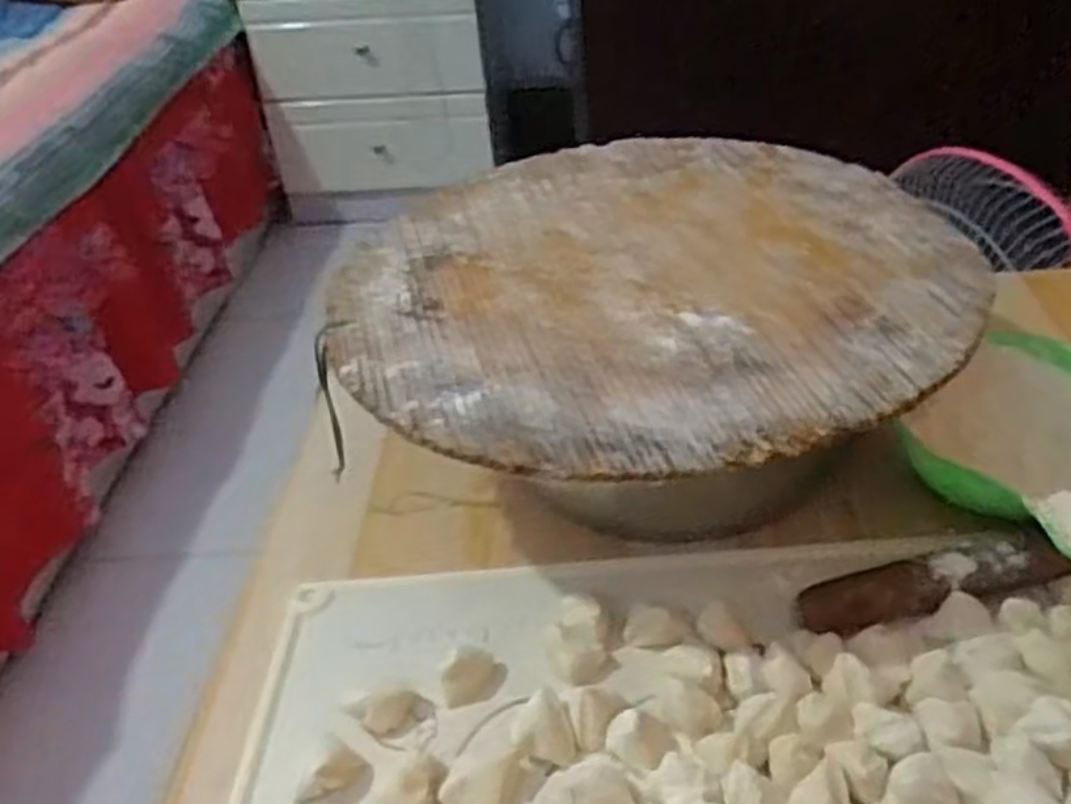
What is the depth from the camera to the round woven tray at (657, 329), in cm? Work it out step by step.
Opposite edges: (325, 300), (994, 300)
Real span across the line of sight ~ 38.4 cm
Span in the image = 994 - 325 = 669 px
Focal length ~ 1000 px
Depth = focal length * real span / span in the image = 1000 * 38.4 / 669 = 57.4 cm
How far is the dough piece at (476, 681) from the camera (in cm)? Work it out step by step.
Opposite edges: (439, 674), (506, 674)
Real span across the line of sight ~ 3.3 cm
Span in the image = 506 - 439 = 67 px
Depth = focal length * real span / span in the image = 1000 * 3.3 / 67 = 49.3 cm
